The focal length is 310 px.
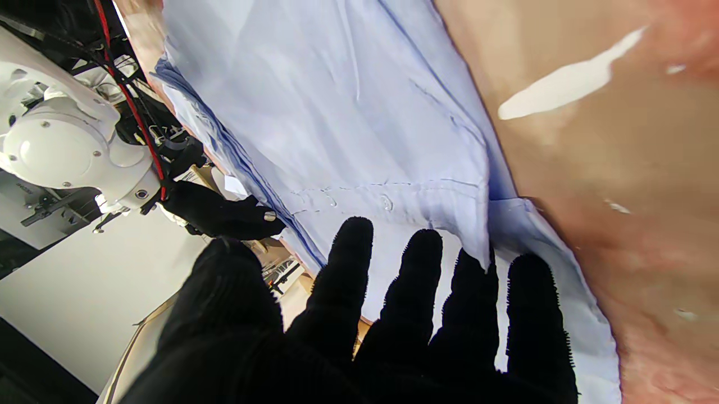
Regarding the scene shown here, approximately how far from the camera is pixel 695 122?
0.234 feet

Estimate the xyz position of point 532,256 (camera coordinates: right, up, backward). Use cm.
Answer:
(6.6, -1.9, -11.9)

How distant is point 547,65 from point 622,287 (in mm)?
91

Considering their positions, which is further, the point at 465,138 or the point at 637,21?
the point at 465,138

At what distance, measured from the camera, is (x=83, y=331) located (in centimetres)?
216.3

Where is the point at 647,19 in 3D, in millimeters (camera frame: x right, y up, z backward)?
(63, 41, -66)

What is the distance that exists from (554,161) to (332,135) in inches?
4.87

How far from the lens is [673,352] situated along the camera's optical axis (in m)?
0.119

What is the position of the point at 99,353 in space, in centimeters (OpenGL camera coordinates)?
(-193.5, -107.7, -221.8)

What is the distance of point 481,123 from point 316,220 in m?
0.249

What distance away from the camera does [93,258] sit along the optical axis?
216.3 centimetres

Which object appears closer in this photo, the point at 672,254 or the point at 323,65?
the point at 672,254

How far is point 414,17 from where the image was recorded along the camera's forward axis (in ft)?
0.334

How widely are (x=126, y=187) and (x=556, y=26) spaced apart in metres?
0.424

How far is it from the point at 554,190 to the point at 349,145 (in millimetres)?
111

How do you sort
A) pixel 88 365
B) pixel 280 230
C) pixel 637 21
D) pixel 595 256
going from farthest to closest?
pixel 88 365
pixel 280 230
pixel 595 256
pixel 637 21

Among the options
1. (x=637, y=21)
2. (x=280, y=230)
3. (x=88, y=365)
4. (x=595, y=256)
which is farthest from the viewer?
(x=88, y=365)

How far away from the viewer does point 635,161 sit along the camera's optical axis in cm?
8.6

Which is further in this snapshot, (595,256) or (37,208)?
(37,208)

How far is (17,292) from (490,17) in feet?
10.039

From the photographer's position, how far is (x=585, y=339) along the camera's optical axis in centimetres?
14.8

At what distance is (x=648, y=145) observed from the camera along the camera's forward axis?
8.1 cm

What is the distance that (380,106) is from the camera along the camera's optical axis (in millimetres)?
142
